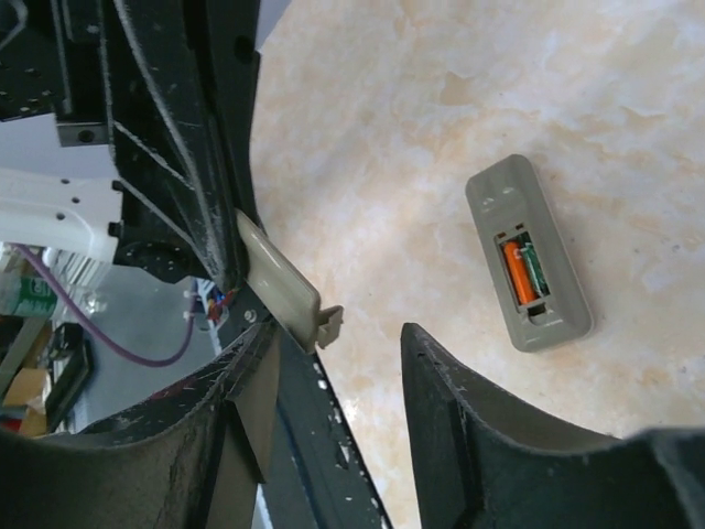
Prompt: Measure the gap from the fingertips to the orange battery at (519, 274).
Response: 0.192 m

